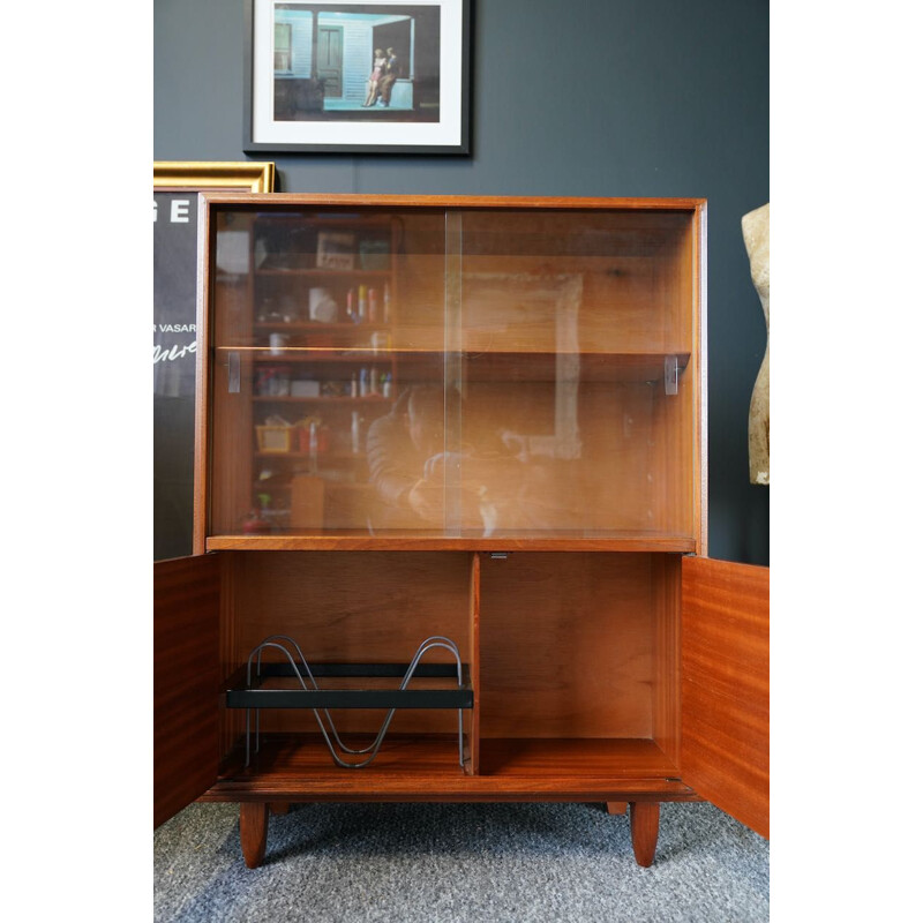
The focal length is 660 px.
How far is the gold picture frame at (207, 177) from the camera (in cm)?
155.6
